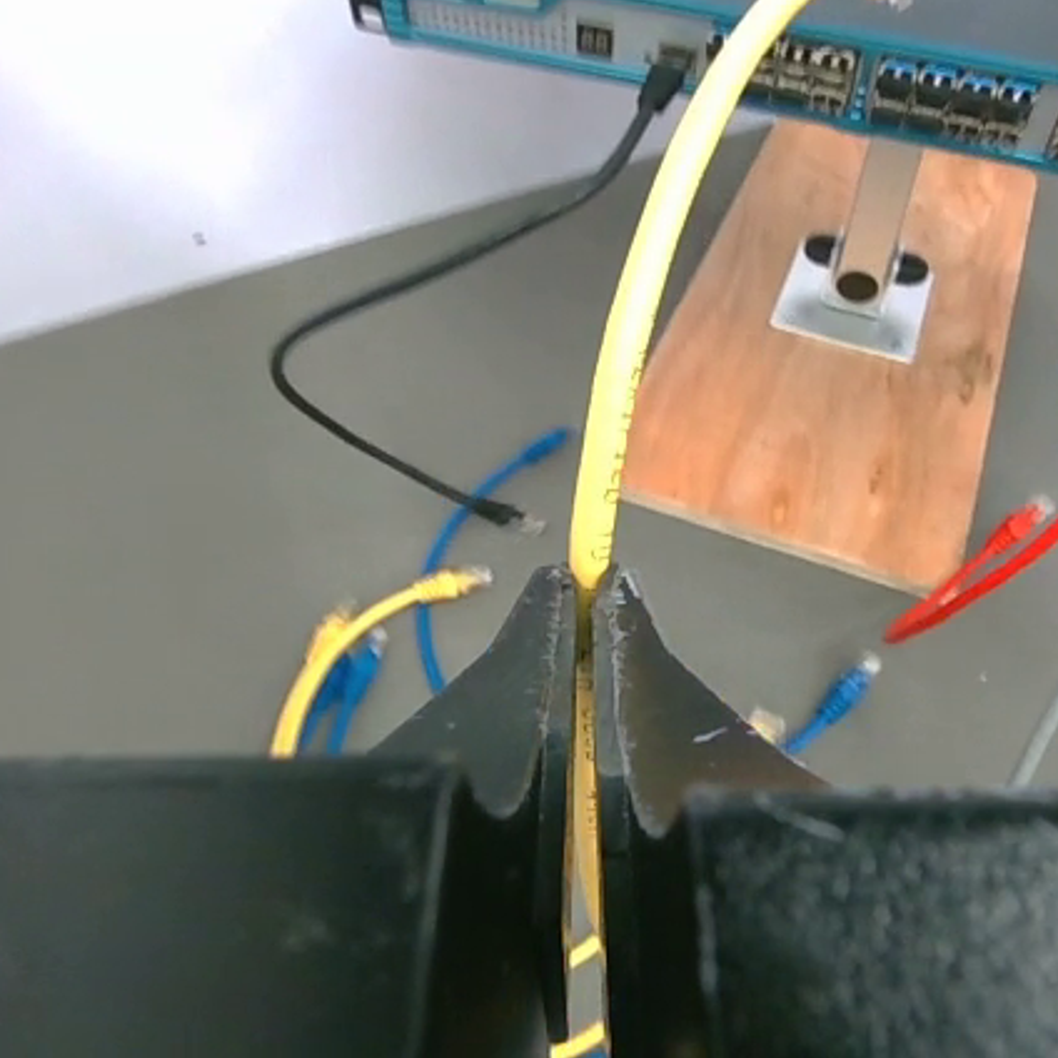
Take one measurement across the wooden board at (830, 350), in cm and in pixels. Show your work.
Physical span ≈ 22.0 cm
Edge pixels: (675, 318), (997, 386)
Span in the image = √((997 − 675)² + (386 − 318)²) = 329 px
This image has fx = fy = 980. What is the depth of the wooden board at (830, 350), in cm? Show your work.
Distance from the camera = focal length × physical span ÷ span in the image = 980 × 22.0 ÷ 329 = 65.5 cm
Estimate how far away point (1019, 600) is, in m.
0.554
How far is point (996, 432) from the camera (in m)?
0.633
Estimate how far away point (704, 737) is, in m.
0.084
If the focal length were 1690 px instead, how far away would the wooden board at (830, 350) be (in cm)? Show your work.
Distance from the camera = focal length × physical span ÷ span in the image = 1690 × 22.0 ÷ 329 = 113.0 cm
